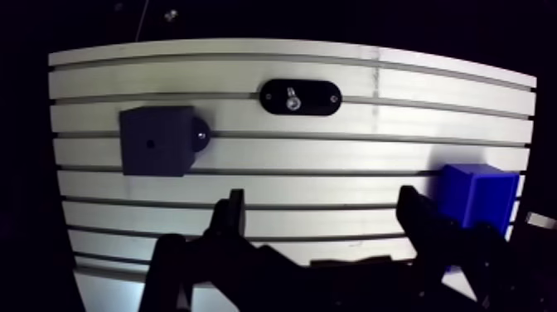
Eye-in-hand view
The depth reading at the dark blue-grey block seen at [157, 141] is 33.9 cm.
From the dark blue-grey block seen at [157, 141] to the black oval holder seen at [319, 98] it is 20.2 cm.
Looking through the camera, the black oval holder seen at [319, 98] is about 38.9 cm away.
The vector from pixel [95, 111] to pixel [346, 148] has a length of 35.0 cm.
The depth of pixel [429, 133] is 41.6 cm.
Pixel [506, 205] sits 38.0 cm from the camera.
